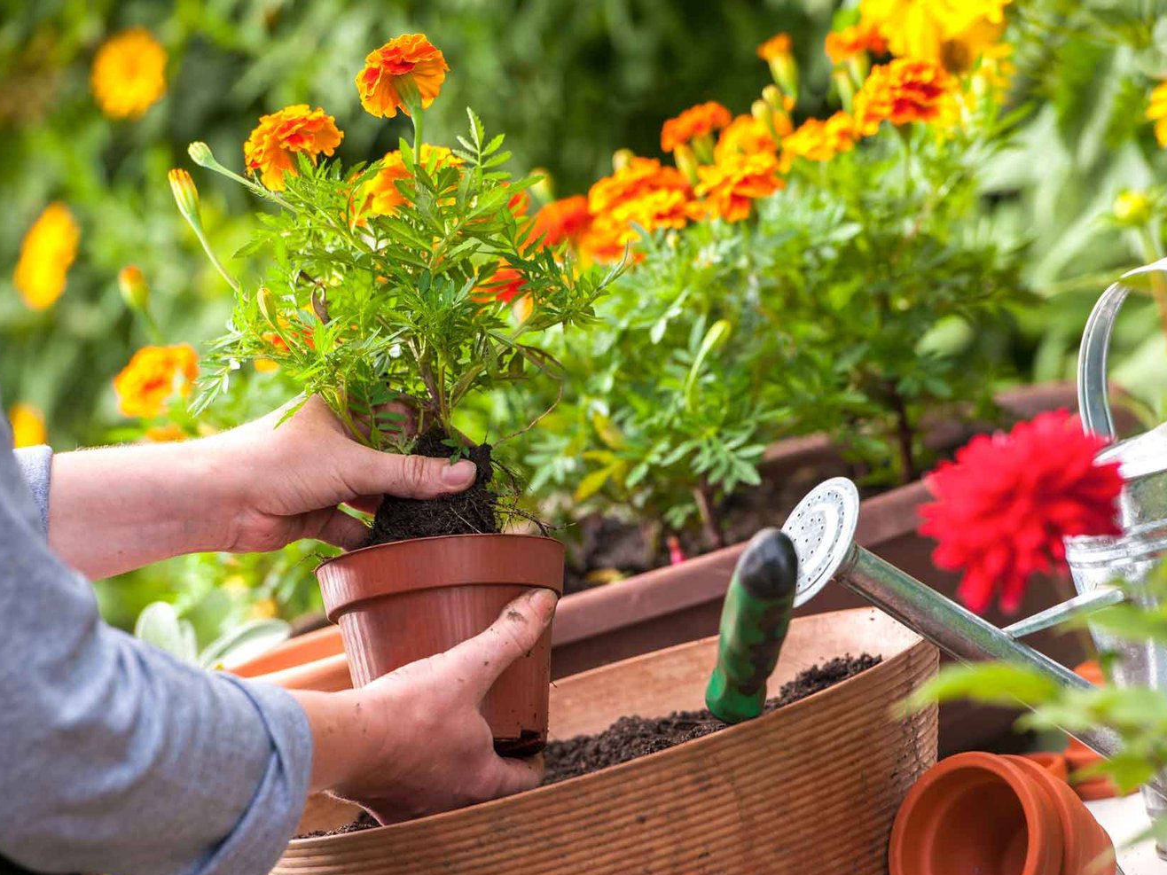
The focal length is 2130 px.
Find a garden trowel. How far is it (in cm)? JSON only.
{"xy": [753, 626], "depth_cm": 97.1}
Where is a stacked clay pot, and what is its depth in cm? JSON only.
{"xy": [997, 852], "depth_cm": 112.2}
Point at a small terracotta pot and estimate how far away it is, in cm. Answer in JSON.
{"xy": [448, 614], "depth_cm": 115.9}
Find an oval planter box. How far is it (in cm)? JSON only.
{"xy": [660, 819], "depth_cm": 103.6}
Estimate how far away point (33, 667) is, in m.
0.880
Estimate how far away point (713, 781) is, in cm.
103.9
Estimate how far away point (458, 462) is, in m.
1.196
